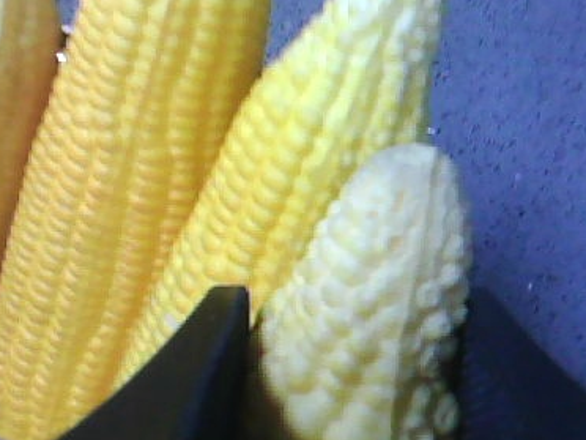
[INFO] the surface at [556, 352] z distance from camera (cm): 30.0
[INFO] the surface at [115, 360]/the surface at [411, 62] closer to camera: surface at [411, 62]
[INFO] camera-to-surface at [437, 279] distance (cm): 10.2
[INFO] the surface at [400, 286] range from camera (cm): 10.0
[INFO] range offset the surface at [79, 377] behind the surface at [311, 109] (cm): 6.4
